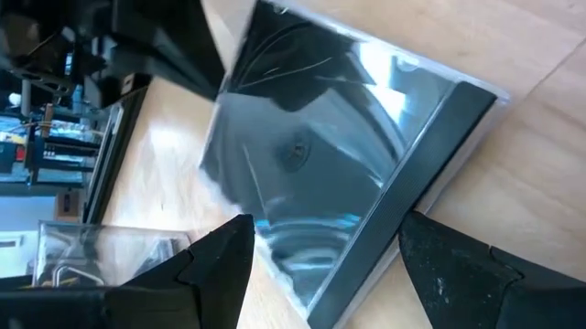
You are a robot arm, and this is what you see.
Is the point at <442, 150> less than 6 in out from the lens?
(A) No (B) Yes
(B) Yes
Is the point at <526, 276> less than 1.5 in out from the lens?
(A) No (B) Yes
(A) No
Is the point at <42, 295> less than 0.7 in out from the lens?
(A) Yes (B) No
(B) No
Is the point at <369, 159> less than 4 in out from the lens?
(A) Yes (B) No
(B) No
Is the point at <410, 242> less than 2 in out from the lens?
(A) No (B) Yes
(A) No
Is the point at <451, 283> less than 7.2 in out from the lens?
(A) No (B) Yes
(B) Yes
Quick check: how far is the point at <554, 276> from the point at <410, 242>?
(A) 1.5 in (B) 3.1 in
(A) 1.5 in
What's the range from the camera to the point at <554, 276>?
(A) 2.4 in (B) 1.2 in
(A) 2.4 in
